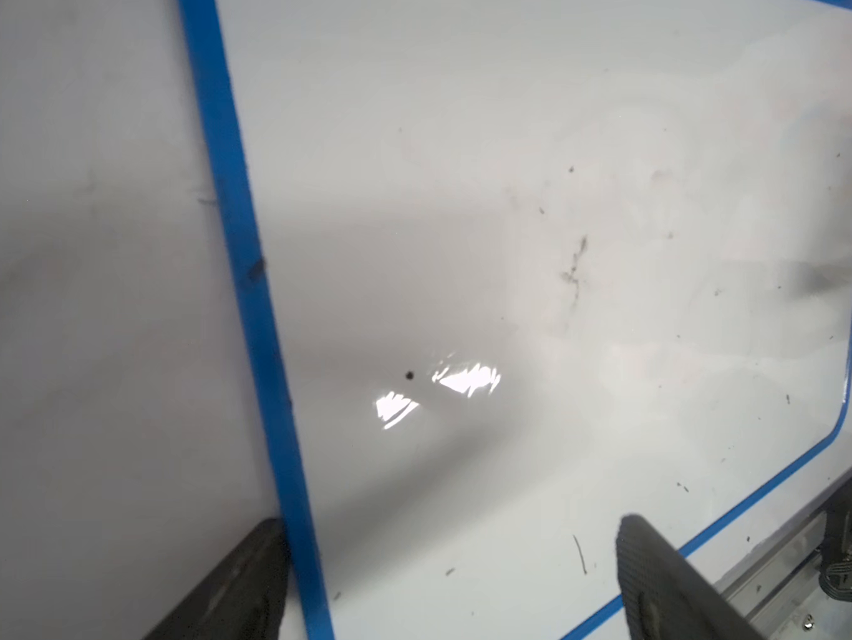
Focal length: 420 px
Prompt: Which way should I jog the tool to line it up with the whiteboard at (554, 143), left or right?
Response: That's right.

Prompt: What's the forward offset of the whiteboard at (554, 143) from the fingertips along the tool axis?
Response: Still 6.1 cm.

